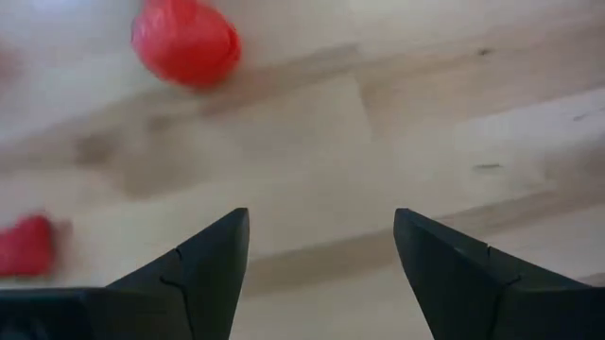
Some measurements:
Distance from the claw tips to the red strawberry is estimated at 159 millimetres.
